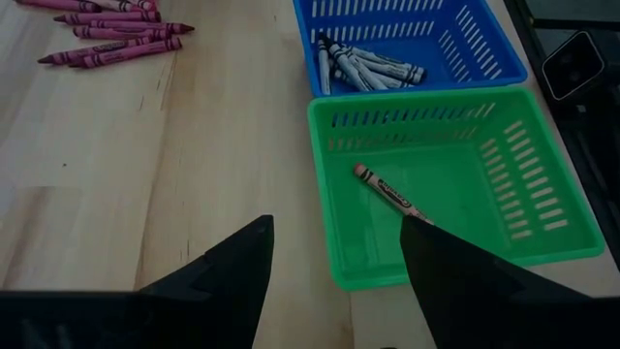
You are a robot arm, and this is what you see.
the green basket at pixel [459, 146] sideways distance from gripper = Right by 0.11 meters.
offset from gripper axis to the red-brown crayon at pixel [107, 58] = Left by 0.18 meters, up by 0.06 meters.
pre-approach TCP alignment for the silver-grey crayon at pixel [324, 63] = Left by 0.00 meters, up by 0.06 meters.
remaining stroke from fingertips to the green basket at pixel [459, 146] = 0.15 meters.
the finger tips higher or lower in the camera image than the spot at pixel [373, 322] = Higher.
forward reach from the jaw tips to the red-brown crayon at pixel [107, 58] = 0.18 meters.
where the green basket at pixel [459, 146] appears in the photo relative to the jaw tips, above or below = Above.
